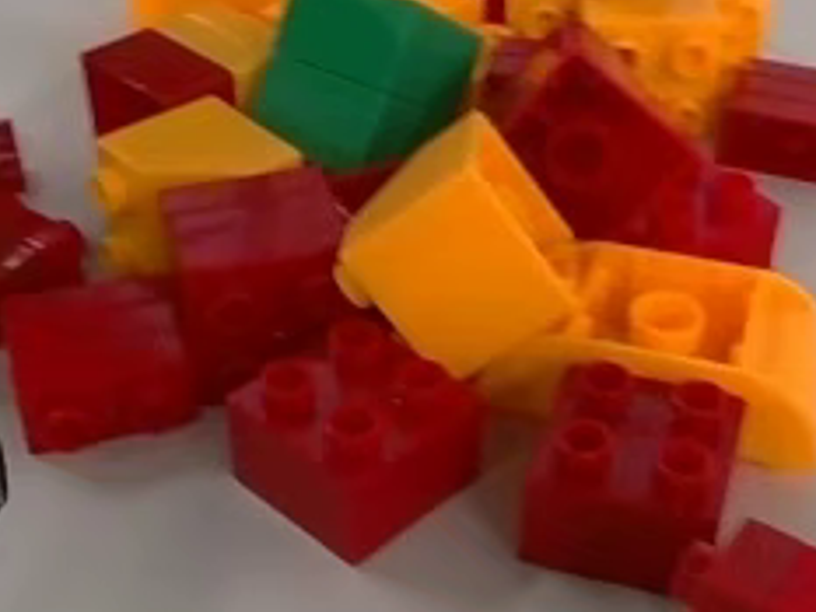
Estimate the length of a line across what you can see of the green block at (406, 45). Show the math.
Actual size ≈ 4.1 cm
Edge pixels: (286, 14), (473, 62)
Size in pixels = sqrt((473 - 286)^2 + (62 - 14)^2) = 193 px
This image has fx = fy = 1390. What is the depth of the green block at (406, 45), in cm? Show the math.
Depth = focal length * actual size / size in pixels = 1390 * 4.1 / 193 = 29.5 cm
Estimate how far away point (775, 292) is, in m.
0.254
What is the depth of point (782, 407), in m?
0.239
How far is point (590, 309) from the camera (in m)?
0.249
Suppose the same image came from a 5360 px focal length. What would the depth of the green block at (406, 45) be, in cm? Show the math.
Depth = focal length * actual size / size in pixels = 5360 * 4.1 / 193 = 113.9 cm
